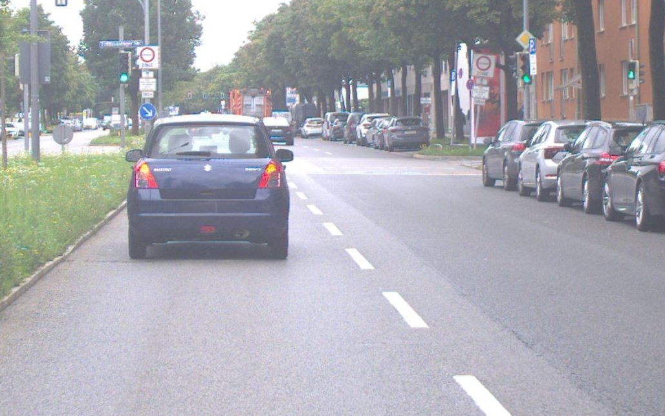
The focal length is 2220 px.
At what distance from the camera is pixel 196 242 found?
74.4 ft

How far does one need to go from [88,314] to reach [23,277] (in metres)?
1.20

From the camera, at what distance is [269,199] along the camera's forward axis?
21.9 m

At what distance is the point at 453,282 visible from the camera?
20.4 m

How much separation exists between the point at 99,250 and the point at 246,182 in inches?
128

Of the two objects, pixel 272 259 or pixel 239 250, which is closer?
pixel 239 250

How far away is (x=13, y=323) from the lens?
1576cm

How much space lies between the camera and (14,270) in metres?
15.9

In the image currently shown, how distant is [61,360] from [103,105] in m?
64.4

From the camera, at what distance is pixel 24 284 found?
15806 millimetres

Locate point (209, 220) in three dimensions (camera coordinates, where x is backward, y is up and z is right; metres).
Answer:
(-21.92, -0.13, -1.21)

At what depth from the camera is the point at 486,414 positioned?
11.5 m

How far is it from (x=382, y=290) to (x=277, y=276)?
1.94 metres

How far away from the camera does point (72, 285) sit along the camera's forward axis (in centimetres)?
1967

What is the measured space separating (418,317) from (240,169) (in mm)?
5600

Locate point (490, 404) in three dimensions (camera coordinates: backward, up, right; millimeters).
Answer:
(-11838, -1036, 838)

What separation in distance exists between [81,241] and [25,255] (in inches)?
295

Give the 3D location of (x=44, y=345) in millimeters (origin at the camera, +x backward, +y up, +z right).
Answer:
(-14625, -904, -1900)

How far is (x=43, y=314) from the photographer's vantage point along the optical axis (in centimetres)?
1662
